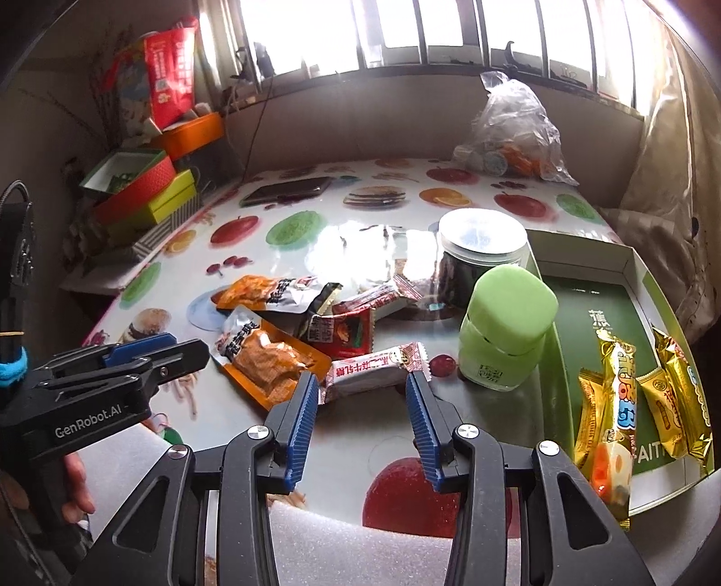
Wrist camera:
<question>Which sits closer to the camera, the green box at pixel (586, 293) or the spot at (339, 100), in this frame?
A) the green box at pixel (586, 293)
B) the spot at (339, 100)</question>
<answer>A)</answer>
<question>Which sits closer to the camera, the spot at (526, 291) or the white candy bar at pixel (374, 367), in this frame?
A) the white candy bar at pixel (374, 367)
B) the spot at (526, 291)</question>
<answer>B)</answer>
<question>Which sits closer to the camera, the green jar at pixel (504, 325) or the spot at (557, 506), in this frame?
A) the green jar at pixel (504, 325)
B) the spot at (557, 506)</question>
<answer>B)</answer>
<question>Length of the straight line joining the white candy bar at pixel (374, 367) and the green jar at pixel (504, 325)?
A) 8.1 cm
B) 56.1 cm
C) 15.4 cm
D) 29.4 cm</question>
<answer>A)</answer>
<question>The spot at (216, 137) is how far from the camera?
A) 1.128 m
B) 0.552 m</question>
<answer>B)</answer>
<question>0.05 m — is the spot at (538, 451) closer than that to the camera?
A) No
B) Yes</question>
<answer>A)</answer>
